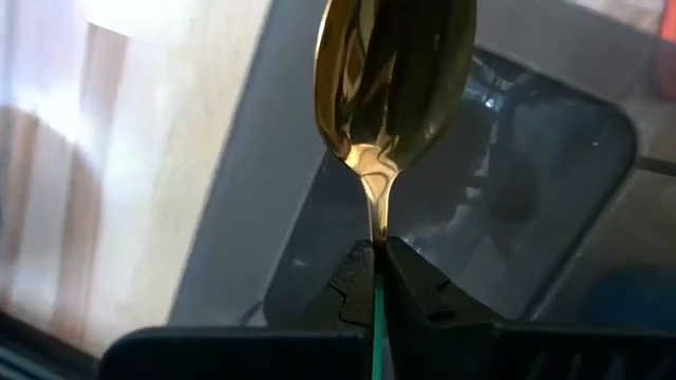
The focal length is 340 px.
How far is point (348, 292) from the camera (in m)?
0.069
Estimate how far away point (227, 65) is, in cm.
16.8
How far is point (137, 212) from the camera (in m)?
0.197
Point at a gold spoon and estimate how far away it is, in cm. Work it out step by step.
Pixel: (395, 43)
Edges: (317, 123), (452, 123)
Span in pixels = 452 - 317 = 135 px
Physical span ≈ 4.0 cm
Depth = focal length · physical span / span in pixels = 340 · 4.0 / 135 = 10.1 cm
